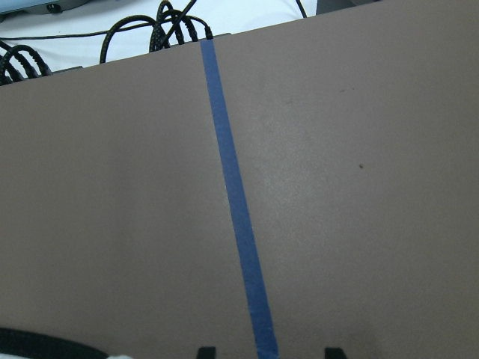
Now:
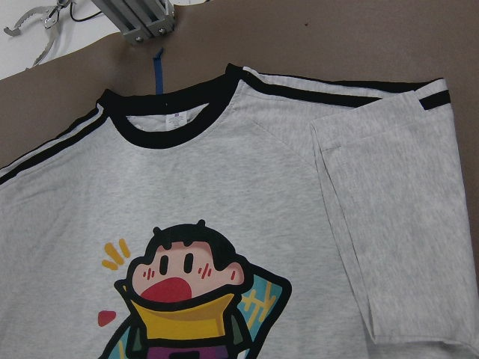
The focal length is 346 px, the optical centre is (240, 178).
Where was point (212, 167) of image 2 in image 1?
out of view
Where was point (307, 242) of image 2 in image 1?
out of view
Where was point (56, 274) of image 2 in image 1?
out of view
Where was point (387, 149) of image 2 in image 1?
out of view
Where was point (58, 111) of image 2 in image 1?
out of view
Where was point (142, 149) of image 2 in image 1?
out of view
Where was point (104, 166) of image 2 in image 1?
out of view
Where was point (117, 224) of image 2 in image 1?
out of view
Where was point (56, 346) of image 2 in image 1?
out of view
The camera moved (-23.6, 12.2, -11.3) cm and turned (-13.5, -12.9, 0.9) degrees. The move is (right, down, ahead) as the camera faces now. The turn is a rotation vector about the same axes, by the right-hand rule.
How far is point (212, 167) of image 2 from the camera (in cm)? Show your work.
In image 1: out of view, so can't triangulate
Depth ~ 37.3 cm
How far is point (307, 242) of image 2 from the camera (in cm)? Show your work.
In image 1: out of view, so can't triangulate
Depth ~ 32.1 cm
